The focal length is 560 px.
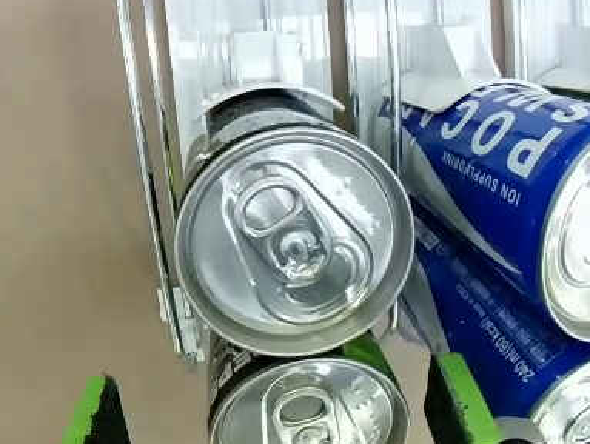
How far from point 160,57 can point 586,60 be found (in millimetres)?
188

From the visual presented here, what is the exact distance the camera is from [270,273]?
12.0 cm

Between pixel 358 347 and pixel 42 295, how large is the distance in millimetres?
175

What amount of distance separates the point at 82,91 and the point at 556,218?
0.623 ft

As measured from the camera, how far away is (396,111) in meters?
0.21

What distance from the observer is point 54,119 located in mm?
221

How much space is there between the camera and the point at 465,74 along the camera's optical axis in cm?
18.1

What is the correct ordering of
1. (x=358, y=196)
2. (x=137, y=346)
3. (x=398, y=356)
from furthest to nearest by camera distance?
1. (x=398, y=356)
2. (x=137, y=346)
3. (x=358, y=196)

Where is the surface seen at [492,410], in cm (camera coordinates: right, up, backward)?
(5.5, -5.1, -14.0)

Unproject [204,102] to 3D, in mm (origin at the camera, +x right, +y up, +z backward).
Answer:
(-36, 48, -221)

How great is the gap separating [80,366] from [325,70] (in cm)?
18.6

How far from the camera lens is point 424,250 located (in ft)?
0.68

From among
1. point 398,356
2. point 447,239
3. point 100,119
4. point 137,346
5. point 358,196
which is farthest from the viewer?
point 398,356

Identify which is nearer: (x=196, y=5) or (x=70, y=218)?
(x=196, y=5)

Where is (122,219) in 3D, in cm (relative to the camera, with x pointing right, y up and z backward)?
(-7.7, 0.1, -24.0)

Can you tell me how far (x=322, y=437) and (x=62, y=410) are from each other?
19.4 cm

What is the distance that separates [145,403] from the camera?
275 mm

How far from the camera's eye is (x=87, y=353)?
0.856ft

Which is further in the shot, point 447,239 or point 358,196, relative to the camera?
point 447,239

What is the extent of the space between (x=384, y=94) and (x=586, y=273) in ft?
0.44

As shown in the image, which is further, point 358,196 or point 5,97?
point 5,97

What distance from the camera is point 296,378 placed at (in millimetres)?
131

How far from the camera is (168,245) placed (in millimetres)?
252
